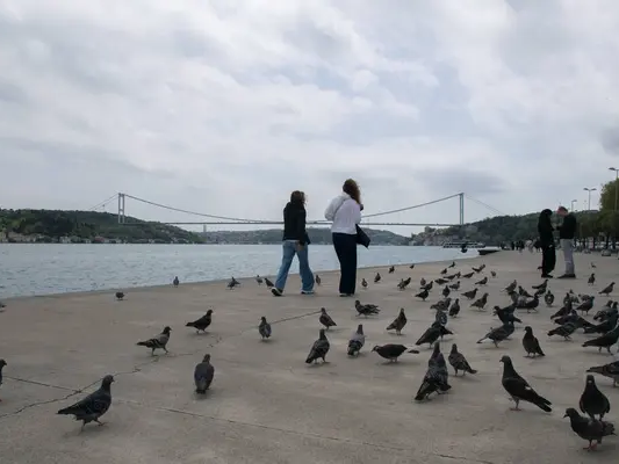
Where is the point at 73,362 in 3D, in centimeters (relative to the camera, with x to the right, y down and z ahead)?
(-194, 108, 474)

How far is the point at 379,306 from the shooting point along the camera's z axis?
9010mm

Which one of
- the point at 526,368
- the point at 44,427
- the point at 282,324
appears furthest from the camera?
the point at 282,324

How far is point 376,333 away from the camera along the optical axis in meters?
6.41

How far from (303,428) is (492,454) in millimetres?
981

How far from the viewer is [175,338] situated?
6.07 meters

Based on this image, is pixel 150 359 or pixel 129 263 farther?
pixel 129 263

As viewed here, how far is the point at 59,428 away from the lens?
319cm

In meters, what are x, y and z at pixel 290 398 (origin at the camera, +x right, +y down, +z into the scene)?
(-0.12, 1.08, 3.73)

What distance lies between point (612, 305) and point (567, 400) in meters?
5.34

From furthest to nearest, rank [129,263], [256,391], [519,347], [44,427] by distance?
1. [129,263]
2. [519,347]
3. [256,391]
4. [44,427]

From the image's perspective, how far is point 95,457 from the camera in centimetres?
280

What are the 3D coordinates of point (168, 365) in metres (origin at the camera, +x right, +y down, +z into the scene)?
(-1.16, 1.11, 4.76)

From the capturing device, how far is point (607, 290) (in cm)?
1102

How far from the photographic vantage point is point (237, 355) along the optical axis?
17.0 ft

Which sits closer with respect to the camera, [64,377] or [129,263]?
[64,377]

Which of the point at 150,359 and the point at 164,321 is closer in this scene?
the point at 150,359

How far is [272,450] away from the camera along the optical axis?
2.83 metres

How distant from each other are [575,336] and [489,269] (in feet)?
52.6

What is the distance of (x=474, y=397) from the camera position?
3.84 meters

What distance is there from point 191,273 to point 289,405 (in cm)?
3236

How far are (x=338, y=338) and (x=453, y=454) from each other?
11.0ft

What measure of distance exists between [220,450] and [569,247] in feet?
48.1
